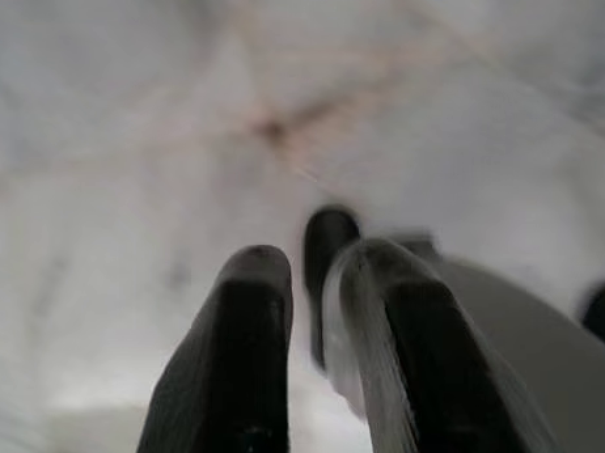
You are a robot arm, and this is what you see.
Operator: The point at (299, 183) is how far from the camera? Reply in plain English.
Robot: Estimated at 0.652 meters.
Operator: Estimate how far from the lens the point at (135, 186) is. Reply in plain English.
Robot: Close to 0.648 meters.
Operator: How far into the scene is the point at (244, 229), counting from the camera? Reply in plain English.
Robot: Maybe 0.650 meters.
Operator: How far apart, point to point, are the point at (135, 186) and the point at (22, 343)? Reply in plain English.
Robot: Straight line: 0.246 meters.
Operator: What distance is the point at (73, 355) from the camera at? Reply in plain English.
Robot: Depth: 0.656 meters.
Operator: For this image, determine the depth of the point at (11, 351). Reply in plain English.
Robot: About 0.658 meters from the camera.
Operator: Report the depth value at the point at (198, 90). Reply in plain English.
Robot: Approximately 0.648 meters.
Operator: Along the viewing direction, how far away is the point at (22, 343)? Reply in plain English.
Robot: I'd estimate 0.657 meters.
